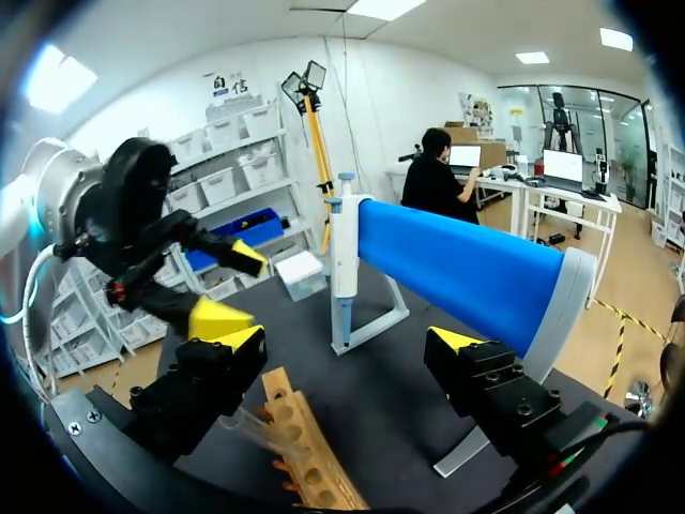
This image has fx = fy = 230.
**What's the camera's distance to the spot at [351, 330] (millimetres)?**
Roughly 436 mm.

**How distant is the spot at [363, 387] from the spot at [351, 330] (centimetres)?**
Roughly 13.8 cm in a straight line.

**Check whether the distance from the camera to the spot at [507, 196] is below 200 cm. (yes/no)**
No

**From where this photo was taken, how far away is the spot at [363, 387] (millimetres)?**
Around 310 mm.

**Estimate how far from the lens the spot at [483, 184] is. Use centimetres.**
About 141.0 cm.

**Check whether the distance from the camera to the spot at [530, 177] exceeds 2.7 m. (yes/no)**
No

